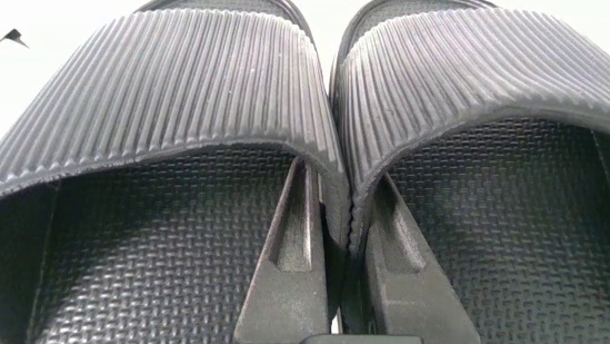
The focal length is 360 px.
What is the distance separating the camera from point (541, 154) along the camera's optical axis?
0.451 ft

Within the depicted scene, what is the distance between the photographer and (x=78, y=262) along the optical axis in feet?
0.372

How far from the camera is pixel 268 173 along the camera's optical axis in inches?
5.40

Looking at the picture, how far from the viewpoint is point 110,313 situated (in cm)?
10.1

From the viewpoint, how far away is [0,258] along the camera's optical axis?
96 millimetres

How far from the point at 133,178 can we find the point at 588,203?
16.5 centimetres

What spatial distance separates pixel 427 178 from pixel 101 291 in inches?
4.46

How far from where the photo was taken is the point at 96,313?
102 mm

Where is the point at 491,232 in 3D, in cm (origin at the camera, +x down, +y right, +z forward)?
(2.1, 6.5, 12.4)

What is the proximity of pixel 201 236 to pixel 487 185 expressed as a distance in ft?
0.341

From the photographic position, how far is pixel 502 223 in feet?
0.412

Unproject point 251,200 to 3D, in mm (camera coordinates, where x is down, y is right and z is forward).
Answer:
(10, -19, 130)

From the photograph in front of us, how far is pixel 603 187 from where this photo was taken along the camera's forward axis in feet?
0.421
